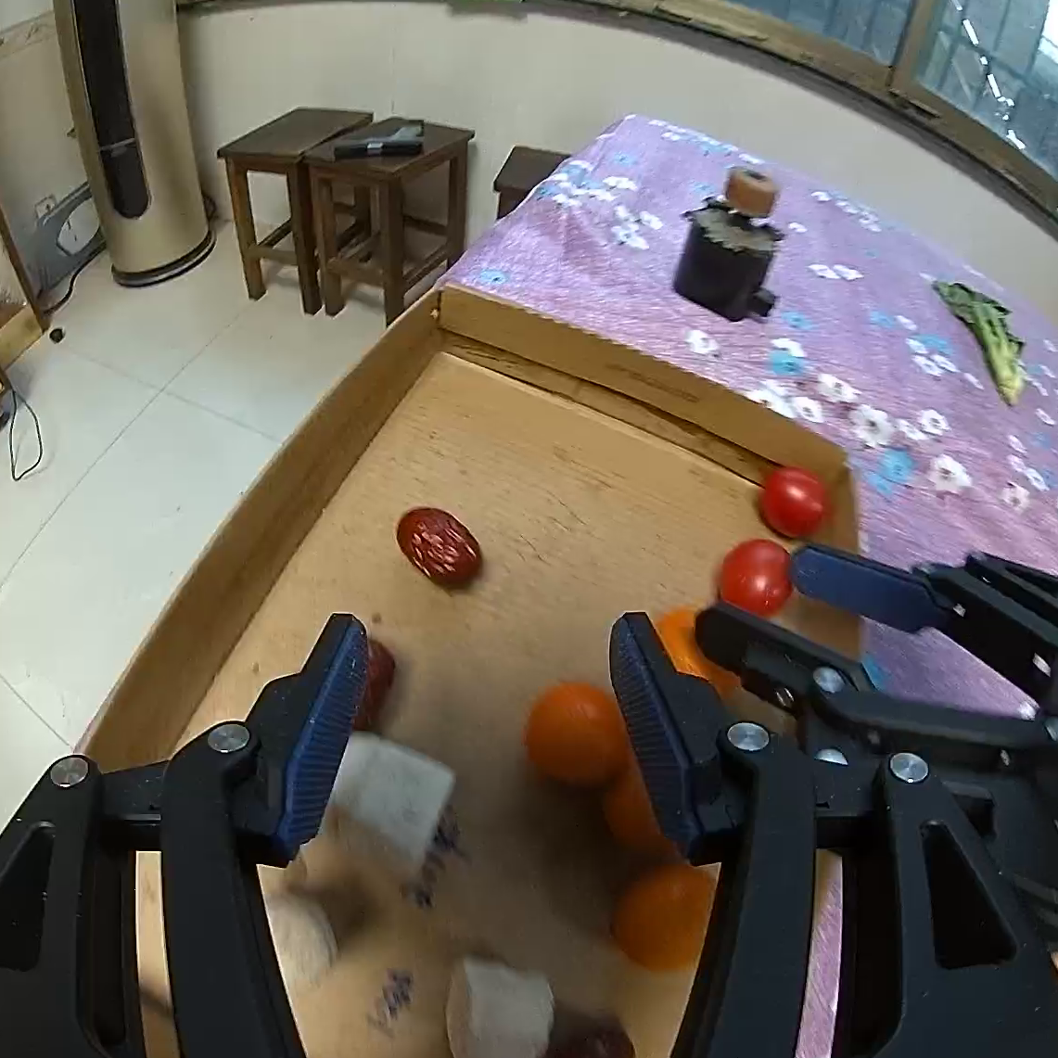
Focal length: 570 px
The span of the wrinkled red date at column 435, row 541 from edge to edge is 2.1 cm.
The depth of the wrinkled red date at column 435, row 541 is 18.5 cm.
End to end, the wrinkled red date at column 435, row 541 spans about 3.1 cm.
